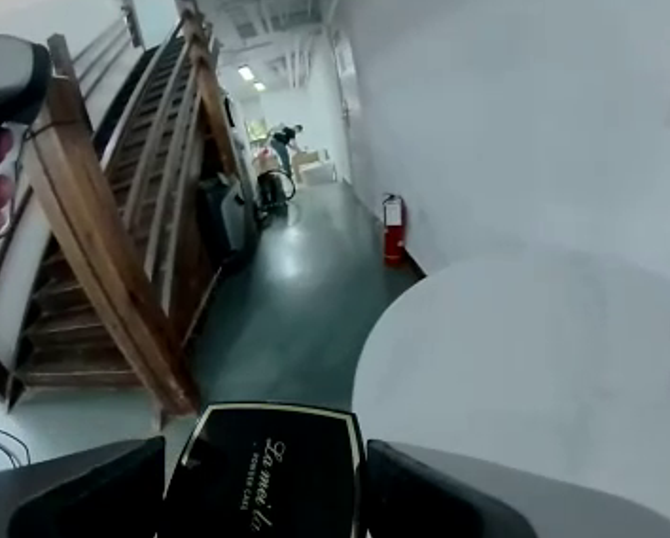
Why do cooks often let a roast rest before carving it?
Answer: Resting lets the juices settle back into the meat, so less runs out when it is cut.
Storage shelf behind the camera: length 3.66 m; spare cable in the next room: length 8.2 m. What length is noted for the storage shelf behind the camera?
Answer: 3.66 m
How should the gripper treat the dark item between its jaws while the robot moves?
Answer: Keep a steady, gentle grip so it doesn't slip out or get crushed, and avoid knocking it against anything.
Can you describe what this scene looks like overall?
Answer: It is a tilted view down an indoor hallway with white walls and a shiny grey-green floor. A wooden staircase rises on the left, a red fire extinguisher stands by the right wall, and a person is bending over near some boxes at the far end. In the foreground, gripper jaws hold a black item with a light border and lettering.
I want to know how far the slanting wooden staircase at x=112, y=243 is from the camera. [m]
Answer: 0.681 m
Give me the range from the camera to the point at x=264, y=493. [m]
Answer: 0.076 m
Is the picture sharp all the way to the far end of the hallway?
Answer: No, the far end looks soft and blurry, with little fine detail.
